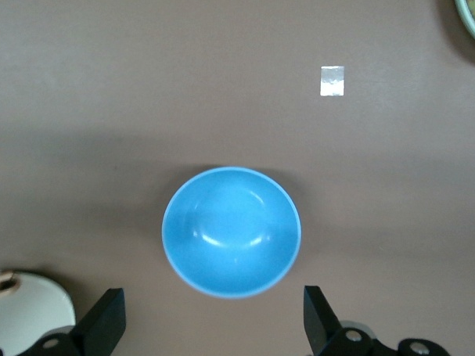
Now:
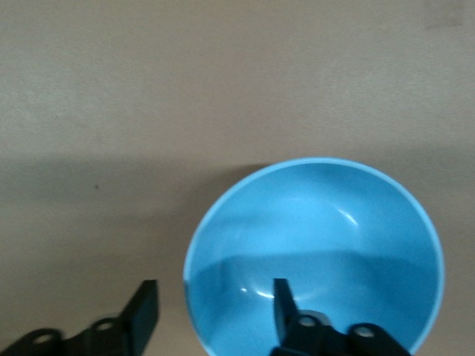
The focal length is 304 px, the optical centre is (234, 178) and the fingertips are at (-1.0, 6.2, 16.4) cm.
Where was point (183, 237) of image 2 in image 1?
[165, 199]
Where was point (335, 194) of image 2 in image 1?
[254, 188]
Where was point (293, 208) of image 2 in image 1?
[230, 191]
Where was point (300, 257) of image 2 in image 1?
[233, 218]
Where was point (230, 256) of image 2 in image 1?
[191, 213]
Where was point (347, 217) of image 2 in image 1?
[260, 201]
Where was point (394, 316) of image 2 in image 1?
[276, 259]
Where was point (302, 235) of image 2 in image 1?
[234, 207]
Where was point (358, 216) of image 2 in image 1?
[266, 201]
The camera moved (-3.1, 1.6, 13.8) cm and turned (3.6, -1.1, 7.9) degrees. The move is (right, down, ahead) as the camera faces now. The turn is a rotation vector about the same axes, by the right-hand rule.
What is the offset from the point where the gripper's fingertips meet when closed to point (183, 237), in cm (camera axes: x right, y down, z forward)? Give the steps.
Match in image 1: (165, 199)
Lens distortion: small, but the parallax is too slight for a reliable depth
Depth ≈ 20.8 cm
Right of the camera = (x − centre x) × depth / focal length = (183 − 234) × 20.8 / 304 = -3.5 cm
Down from the camera = (y − centre y) × depth / focal length = (237 − 178) × 20.8 / 304 = 4.0 cm
Offset = (right, down, depth) − fingertips = (-3.5, 4.0, 20.8) − (-1.0, 6.2, 16.4) = (-2.5, -2.2, 4.4) cm
Between the fingers? no
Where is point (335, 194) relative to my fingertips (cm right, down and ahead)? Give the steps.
Match in image 1: (254, 188)
Lens distortion: small
With the camera's turn undone = (254, 188) rotated by (-3.6, 1.1, -7.9) degrees = (262, 204)
Parallax in x = 262 − 335 = -73 px
Pixels from centre = 262 − 234 = 28 px
Depth = (focal length × move right − pixels from centre × move ahead) / parallax = (304 × (-3.1) − 28 × 13.8) / (-73) = (-942.4 − 386.4) / (-73) = -1328.8 / (-73) = 18.2 cm
Right of the camera = (x − centre x) × depth / focal length = (335 − 234) × 18.2 / 304 = 6.0 cm
Down from the camera = (y − centre y) × depth / focal length = (194 − 178) × 18.2 / 304 = 1.0 cm
Offset = (right, down, depth) − fingertips = (6.0, 1.0, 18.2) − (-1.0, 6.2, 16.4) = (7.0, -5.2, 1.8) cm
Between the fingers? no
